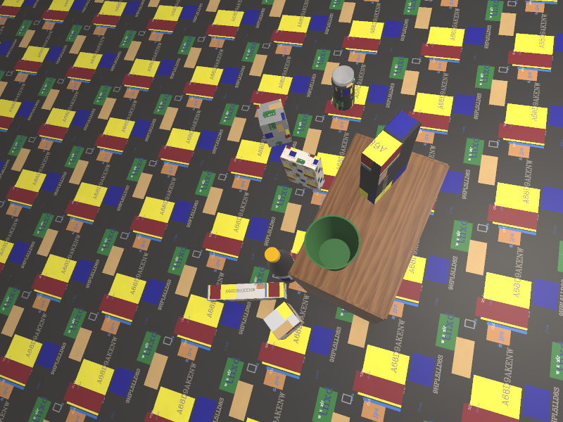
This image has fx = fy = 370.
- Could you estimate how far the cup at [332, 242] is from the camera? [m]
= 0.690
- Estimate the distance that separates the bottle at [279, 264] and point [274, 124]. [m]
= 0.397
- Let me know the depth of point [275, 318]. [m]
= 0.862
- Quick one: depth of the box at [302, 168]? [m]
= 0.926
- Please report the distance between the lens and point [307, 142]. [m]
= 1.095
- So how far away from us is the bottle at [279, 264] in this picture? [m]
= 0.808
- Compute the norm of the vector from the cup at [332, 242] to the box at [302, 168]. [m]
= 0.290
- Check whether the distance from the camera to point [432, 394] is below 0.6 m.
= No
